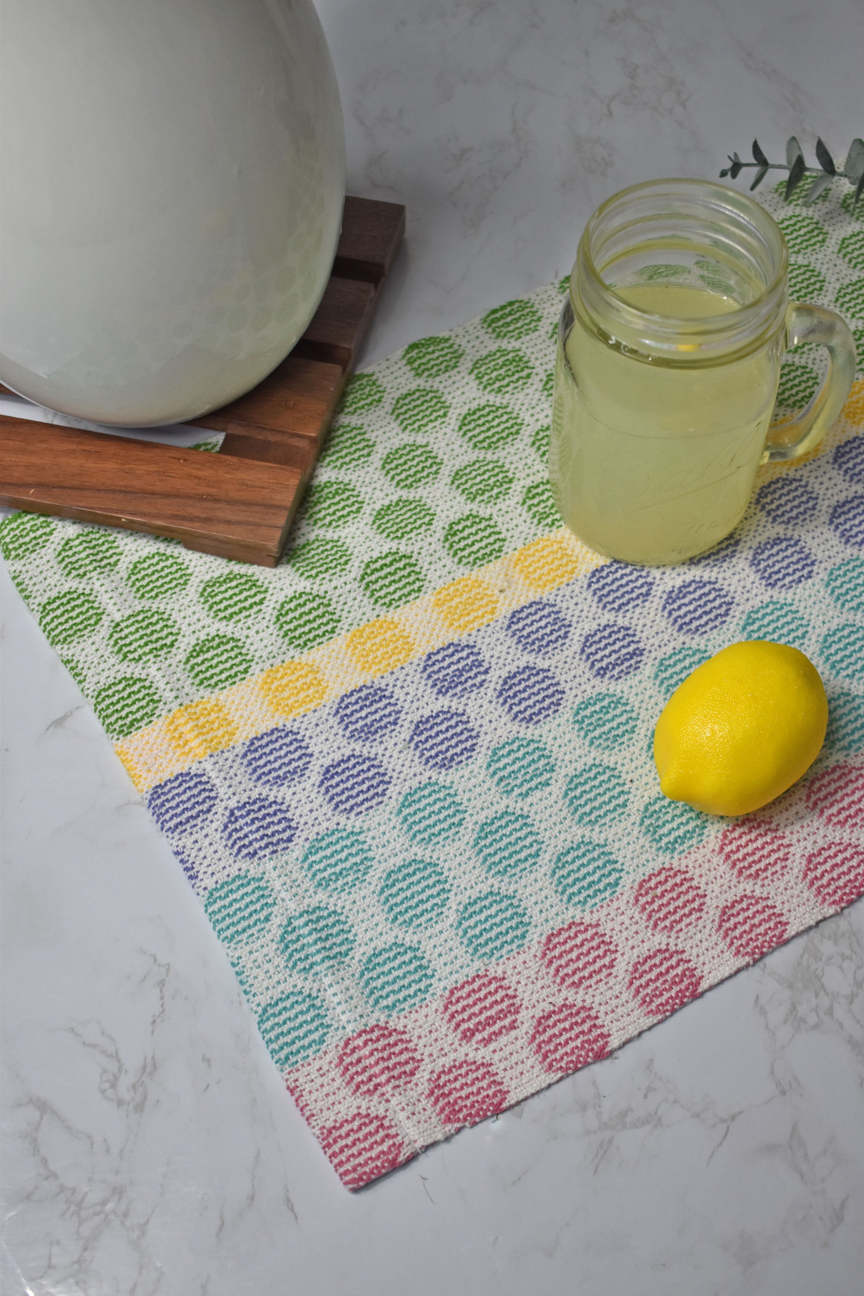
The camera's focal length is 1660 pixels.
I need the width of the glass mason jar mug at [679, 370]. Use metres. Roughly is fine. ~0.10 m.
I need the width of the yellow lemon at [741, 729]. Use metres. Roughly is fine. ~0.07 m.
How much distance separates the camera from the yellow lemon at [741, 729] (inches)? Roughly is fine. ~21 in.
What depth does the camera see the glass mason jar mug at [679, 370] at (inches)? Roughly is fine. ~21 in.
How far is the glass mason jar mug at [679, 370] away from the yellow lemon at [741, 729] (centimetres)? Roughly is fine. ~12 cm.
